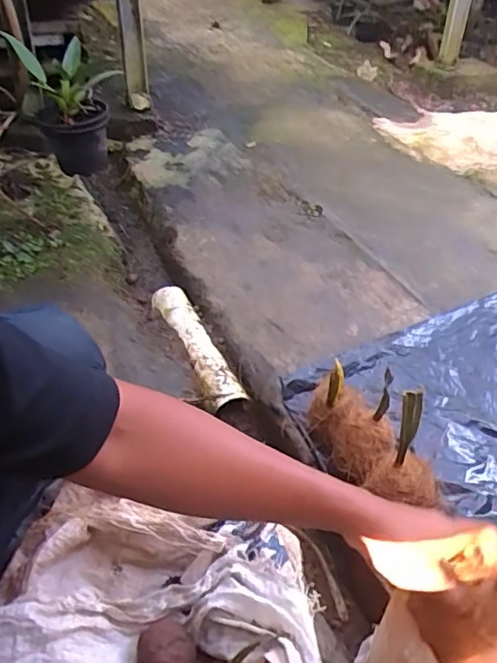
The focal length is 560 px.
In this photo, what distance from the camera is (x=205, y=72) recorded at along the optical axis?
8.338 ft

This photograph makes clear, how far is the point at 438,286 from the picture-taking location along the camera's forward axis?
52.95 inches

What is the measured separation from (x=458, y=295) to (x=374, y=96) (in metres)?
1.400

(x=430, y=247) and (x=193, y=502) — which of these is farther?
(x=430, y=247)

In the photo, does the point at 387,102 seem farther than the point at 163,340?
Yes

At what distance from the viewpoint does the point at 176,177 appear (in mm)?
1746

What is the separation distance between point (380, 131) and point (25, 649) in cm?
194.0

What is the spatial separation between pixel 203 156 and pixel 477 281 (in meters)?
0.975

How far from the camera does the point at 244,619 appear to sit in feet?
2.236

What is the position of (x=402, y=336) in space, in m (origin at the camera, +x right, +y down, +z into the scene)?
(0.317, 0.011, 1.163)

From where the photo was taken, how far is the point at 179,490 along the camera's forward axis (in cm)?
46.0

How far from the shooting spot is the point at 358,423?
0.902 meters

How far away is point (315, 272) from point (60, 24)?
4.462ft

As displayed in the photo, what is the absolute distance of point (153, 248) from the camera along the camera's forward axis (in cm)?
158.0

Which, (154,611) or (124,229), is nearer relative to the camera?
(154,611)

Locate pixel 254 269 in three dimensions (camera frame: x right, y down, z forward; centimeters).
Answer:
(1.3, -14.9, 136.0)

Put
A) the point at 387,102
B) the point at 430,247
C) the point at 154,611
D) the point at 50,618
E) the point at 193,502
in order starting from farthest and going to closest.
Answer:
the point at 387,102 → the point at 430,247 → the point at 154,611 → the point at 50,618 → the point at 193,502

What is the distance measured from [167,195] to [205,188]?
4.91 inches

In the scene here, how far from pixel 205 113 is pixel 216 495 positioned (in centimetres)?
194.9

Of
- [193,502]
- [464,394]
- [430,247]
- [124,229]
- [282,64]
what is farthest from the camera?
[282,64]

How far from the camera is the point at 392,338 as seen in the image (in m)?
1.162

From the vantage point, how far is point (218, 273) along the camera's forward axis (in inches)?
53.67

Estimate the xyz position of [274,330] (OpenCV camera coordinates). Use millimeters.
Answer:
(56, -3, 1207)
